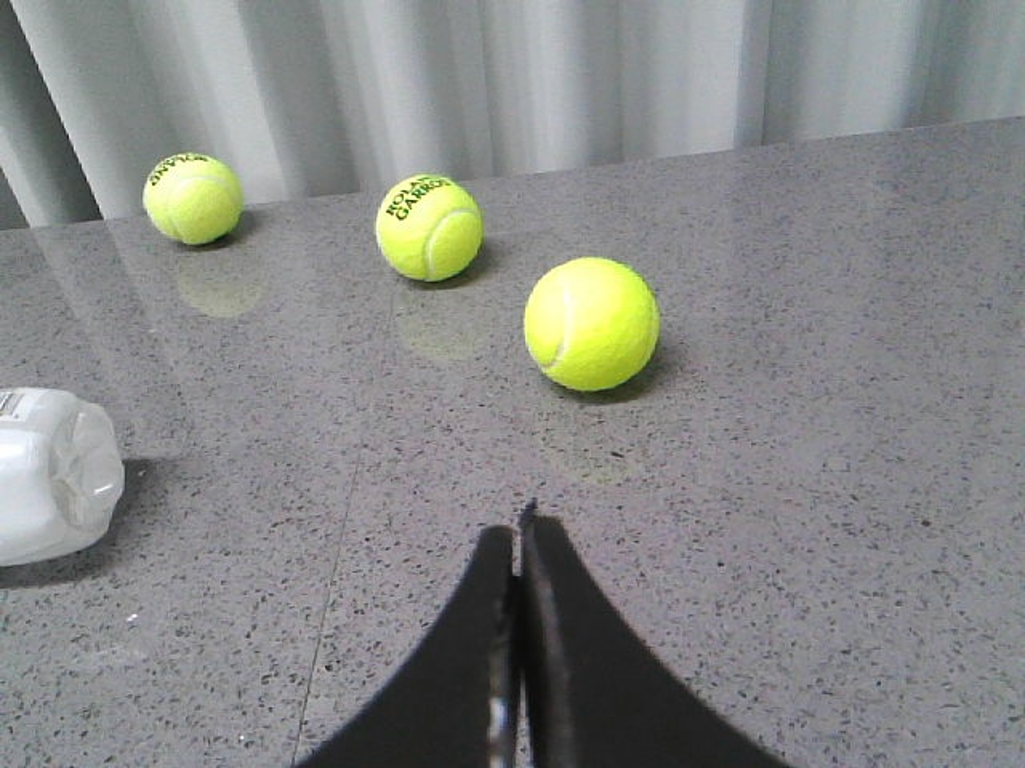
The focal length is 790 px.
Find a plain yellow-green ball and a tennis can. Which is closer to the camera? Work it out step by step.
Plain yellow-green ball: at (591, 325), depth ~ 36.7 cm
Tennis can: at (48, 477), depth ~ 32.0 cm
Compare the depths: 32.0 < 36.7
Closer to the camera: tennis can
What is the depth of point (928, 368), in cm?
38.9
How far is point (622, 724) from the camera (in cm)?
6.6
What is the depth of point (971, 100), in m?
0.649
